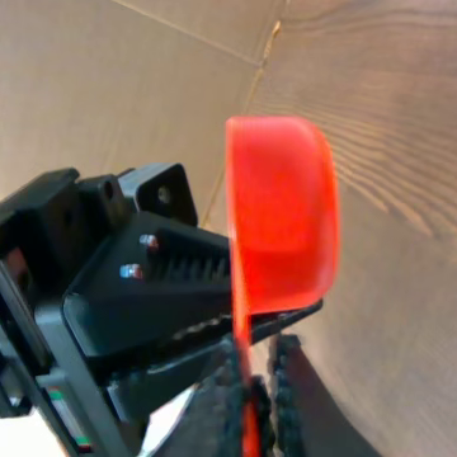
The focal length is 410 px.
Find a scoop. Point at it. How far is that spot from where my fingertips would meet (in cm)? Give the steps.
Where the fingertips would meet: pixel (246, 377), depth ≈ 9.5 cm
Scoop: pixel (281, 178), depth ≈ 9.5 cm
Forward = object depth − fingertip depth = 9.5 − 9.5 = 0.0 cm
Right of the fingertips ≈ 0.8 cm
Down from the fingertips ≈ -4.6 cm
Straight-line distance = √(forward² + right² + down²) = √(0.0² + 0.8² + (-4.6)²) = 4.7 cm
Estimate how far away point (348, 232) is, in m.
0.474
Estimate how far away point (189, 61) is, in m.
0.732
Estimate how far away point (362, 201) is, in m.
0.466
